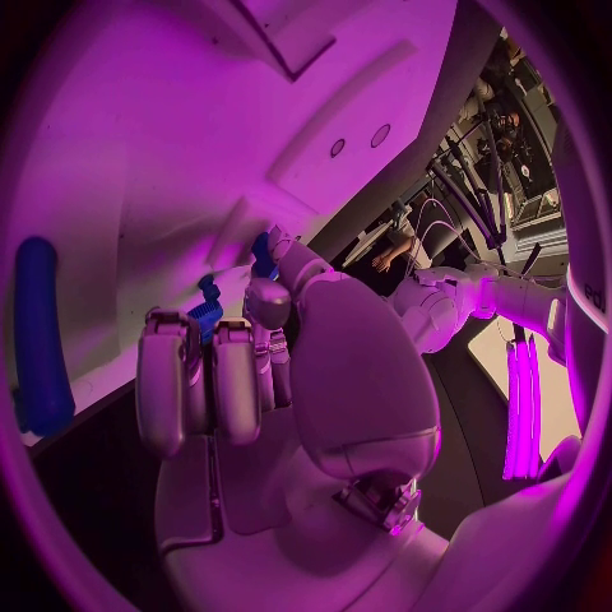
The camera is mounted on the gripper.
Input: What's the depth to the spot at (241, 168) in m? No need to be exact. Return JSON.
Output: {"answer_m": 0.07}
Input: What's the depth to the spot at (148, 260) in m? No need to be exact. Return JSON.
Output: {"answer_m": 0.07}
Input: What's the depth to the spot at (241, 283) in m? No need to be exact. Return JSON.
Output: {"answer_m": 0.19}
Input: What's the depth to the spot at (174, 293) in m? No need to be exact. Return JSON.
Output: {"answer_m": 0.11}
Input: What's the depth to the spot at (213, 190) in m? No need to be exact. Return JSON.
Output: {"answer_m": 0.07}
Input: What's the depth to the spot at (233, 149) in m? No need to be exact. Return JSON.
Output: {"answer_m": 0.06}
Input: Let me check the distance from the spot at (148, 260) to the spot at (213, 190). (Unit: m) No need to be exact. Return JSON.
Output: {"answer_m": 0.05}
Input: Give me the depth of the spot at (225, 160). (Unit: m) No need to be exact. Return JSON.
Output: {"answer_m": 0.06}
